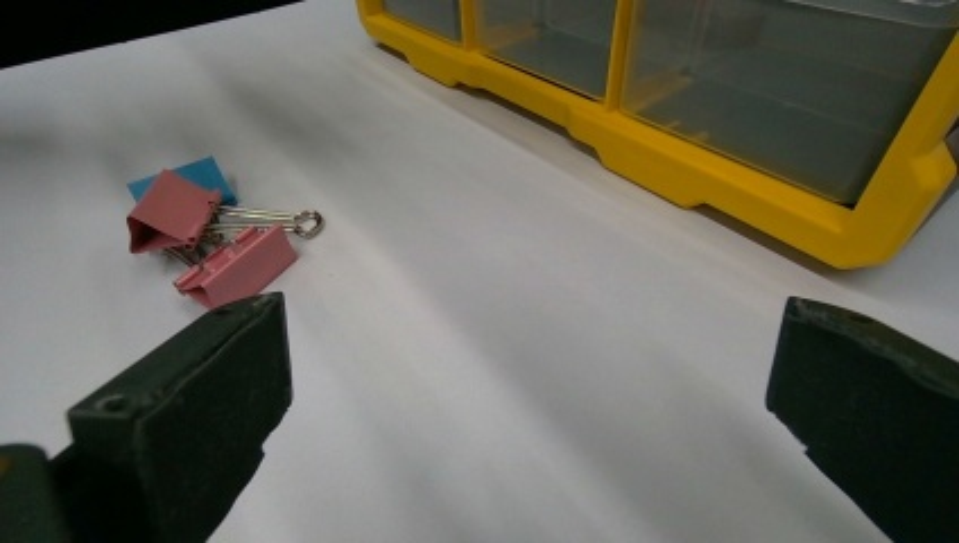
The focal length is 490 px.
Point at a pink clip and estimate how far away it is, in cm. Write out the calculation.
Pixel: (245, 265)
Endpoints: (196, 299), (286, 235)
Apparent size = sqrt((286 - 196)^2 + (299 - 235)^2) = 110 px
Physical size: about 4.4 cm
Depth = focal length * physical size / apparent size = 490 * 4.4 / 110 = 19.6 cm
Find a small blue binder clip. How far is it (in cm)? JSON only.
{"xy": [202, 173], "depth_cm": 24.8}
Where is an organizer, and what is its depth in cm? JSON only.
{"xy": [767, 107], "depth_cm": 19.0}
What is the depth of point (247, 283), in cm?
20.3
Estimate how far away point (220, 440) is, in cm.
6.6
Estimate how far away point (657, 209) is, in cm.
22.8
